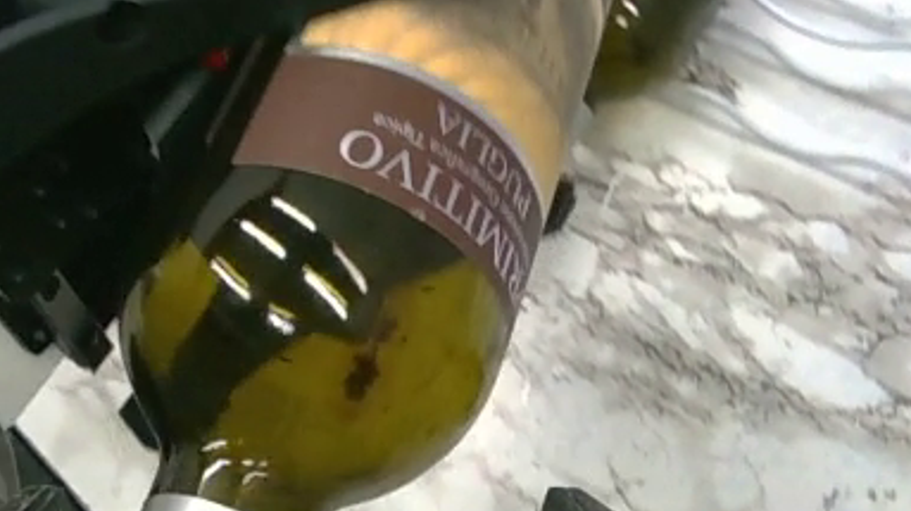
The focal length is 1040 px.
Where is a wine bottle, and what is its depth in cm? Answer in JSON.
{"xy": [322, 305], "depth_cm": 16.9}
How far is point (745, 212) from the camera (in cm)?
49.4
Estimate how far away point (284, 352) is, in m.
0.168
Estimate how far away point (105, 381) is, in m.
0.562
